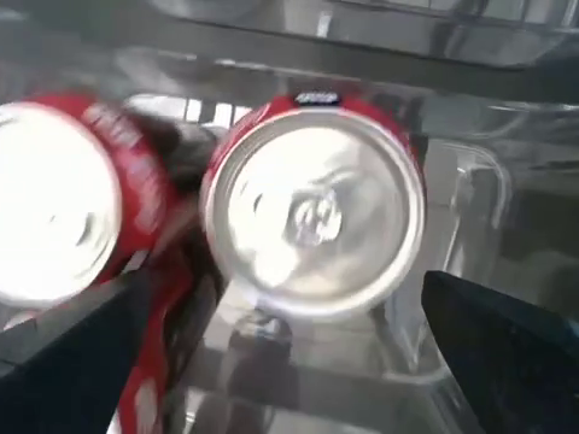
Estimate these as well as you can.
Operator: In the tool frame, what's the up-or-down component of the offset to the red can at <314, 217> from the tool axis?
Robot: 1.0 inches up in the tool frame.
